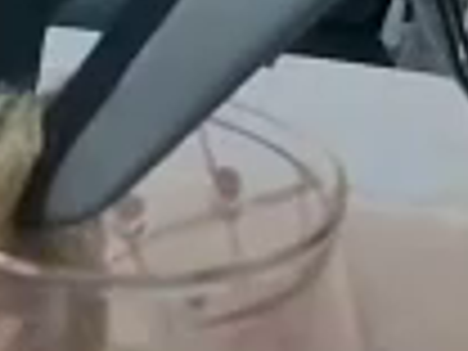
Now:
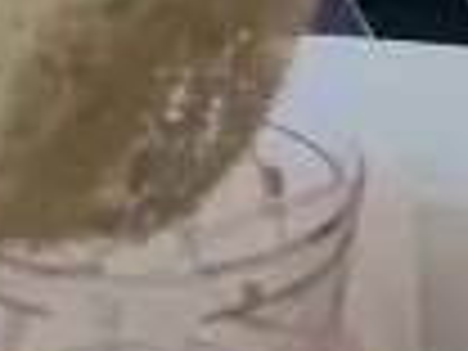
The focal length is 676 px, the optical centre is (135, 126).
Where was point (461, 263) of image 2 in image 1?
[395, 271]
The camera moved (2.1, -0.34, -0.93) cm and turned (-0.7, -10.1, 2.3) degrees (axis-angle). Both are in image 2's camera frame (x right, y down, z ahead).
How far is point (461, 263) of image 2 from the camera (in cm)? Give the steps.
In image 1: (395, 271)
Lens distortion: too large to triangulate
Depth ~ 23.9 cm
